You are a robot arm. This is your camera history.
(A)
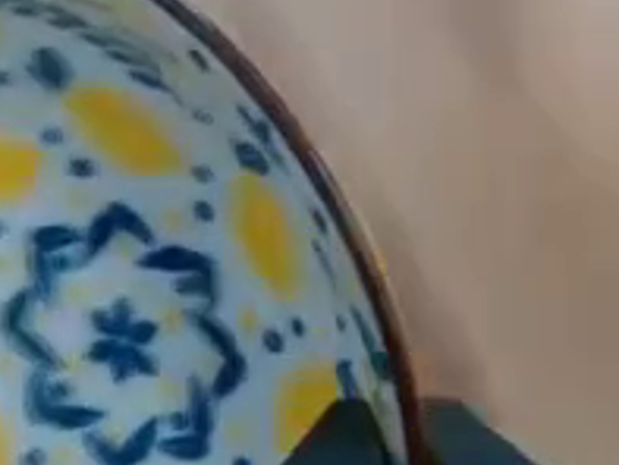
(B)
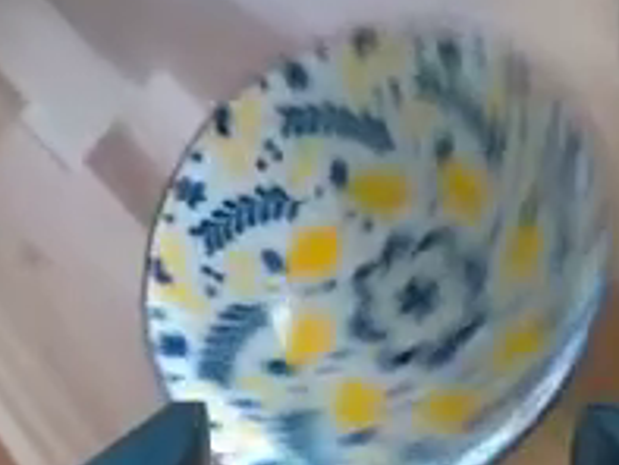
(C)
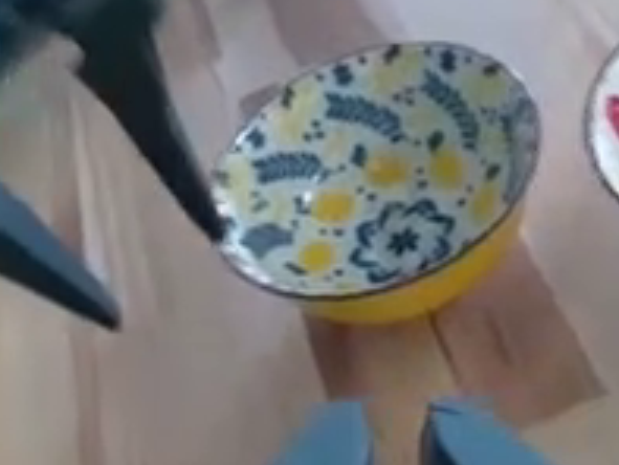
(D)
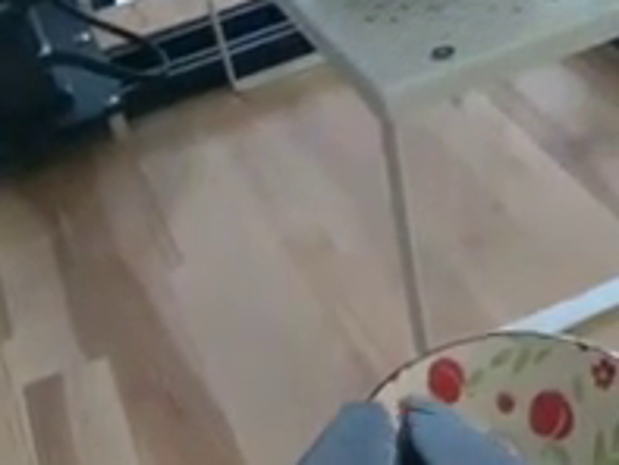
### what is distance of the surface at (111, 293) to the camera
about 0.557 m

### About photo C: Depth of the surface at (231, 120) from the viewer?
about 0.494 m

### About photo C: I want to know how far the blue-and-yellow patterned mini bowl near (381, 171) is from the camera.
about 0.398 m

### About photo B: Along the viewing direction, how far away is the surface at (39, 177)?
about 0.378 m

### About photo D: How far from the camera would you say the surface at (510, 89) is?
about 0.643 m

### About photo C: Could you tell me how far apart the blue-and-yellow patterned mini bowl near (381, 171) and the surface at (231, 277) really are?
about 0.079 m

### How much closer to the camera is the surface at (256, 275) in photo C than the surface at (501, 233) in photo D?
0.181 m

